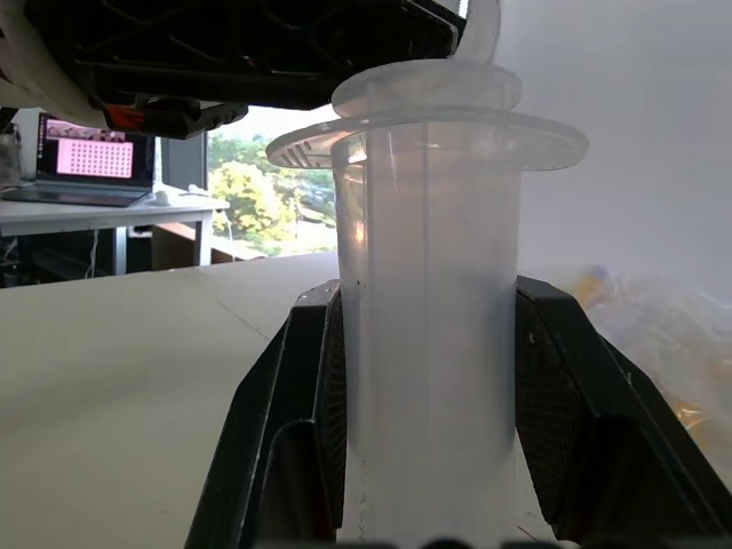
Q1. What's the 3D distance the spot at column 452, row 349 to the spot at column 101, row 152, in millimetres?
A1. ~1116 mm.

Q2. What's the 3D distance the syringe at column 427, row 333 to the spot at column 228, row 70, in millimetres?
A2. ~66 mm.

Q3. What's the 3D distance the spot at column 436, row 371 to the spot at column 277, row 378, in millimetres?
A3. ~29 mm.

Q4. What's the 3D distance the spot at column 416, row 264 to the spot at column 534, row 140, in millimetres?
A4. ~32 mm.

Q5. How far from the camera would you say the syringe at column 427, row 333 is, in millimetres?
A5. ~80 mm.

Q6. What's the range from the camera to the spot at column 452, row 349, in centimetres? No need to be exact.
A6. ~8 cm.

